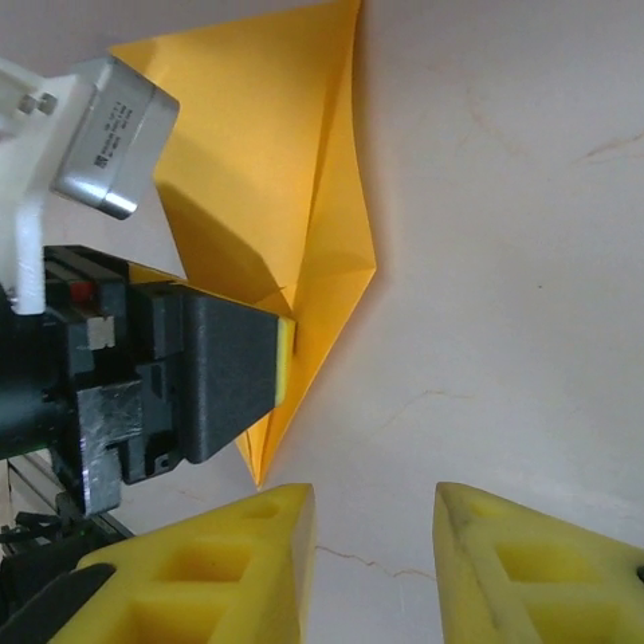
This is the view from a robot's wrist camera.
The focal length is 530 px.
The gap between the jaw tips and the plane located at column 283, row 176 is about 16 cm.
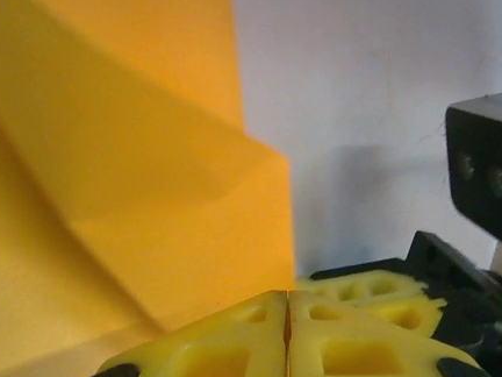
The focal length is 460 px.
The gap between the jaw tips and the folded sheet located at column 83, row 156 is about 5 cm.
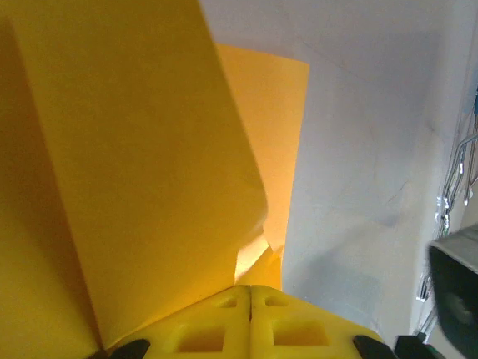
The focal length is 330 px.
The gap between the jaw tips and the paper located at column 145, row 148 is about 6 cm.
